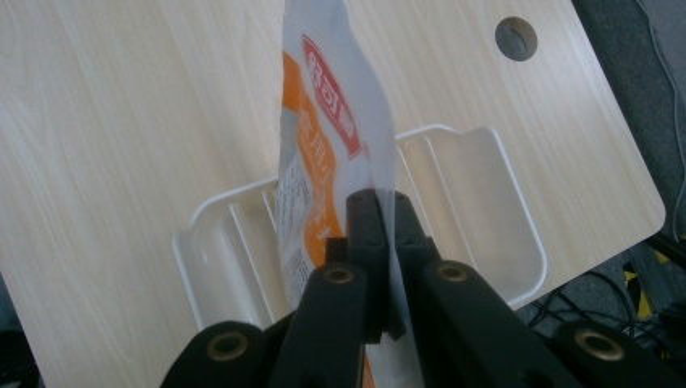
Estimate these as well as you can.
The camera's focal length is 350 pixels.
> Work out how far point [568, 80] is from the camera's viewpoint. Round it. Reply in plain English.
From the viewpoint of this photo, point [568, 80] is 37 cm away.
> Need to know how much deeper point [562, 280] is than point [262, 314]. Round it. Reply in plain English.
The depth gap between point [262, 314] and the farther point [562, 280] is 5 cm.
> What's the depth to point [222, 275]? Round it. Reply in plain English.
Point [222, 275] is at a depth of 30 cm.
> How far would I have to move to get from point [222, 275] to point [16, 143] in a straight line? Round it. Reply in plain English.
Going straight from point [222, 275] to point [16, 143] covers 20 cm.
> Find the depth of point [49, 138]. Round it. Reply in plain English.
The scene depth at point [49, 138] is 29 cm.
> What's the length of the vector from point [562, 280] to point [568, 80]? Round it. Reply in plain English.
In the real scene, point [562, 280] and point [568, 80] are separated by 21 cm, point to point.
